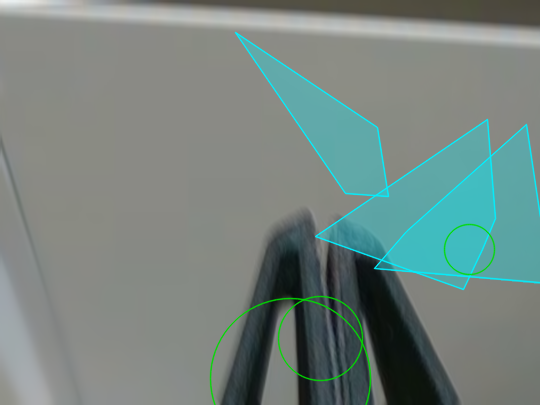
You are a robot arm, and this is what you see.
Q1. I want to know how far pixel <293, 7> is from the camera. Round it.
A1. 22 cm

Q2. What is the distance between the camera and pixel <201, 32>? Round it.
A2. 22 cm

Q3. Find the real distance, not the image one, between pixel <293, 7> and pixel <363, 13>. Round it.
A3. 2 cm

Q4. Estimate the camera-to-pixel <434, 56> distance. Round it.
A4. 22 cm

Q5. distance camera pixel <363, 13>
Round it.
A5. 22 cm

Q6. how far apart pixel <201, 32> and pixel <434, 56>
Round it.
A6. 7 cm

